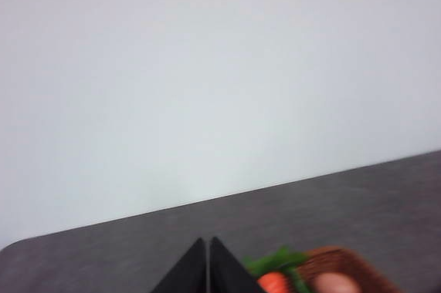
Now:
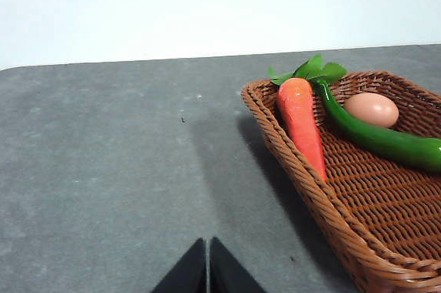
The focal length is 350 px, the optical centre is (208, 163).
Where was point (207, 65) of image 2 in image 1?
[190, 216]
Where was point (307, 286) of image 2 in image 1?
out of view
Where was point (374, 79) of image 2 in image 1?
[333, 255]
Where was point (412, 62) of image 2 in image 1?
[364, 192]
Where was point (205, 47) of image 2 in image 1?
[186, 196]
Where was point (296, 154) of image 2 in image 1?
out of view
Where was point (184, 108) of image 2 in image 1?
hidden
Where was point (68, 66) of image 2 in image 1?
[65, 233]
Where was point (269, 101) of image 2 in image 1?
hidden
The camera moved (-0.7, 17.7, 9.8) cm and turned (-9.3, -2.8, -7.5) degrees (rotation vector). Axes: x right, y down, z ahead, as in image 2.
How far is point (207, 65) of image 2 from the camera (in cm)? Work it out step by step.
Same point in image 1: (190, 216)
Lens distortion: small
Without the rotation = (190, 216) rotated by (9.3, 2.8, 7.5) degrees = (204, 157)
Disparity in y = 157 − 65 = 92 px
Pixels from centre = 157 − 163 = -6 px
Depth = (focal length × move down − pixels from centre × move ahead) ÷ disparity = (350 × 17.7 − (-6) × 9.8) ÷ 92 = (6195 − (-58.8)) ÷ 92 = 6253.8 ÷ 92 = 68.0 cm
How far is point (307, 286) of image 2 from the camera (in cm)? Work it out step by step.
Same point in image 1: out of view, so can't triangulate
Estimated depth ≈ 24.7 cm
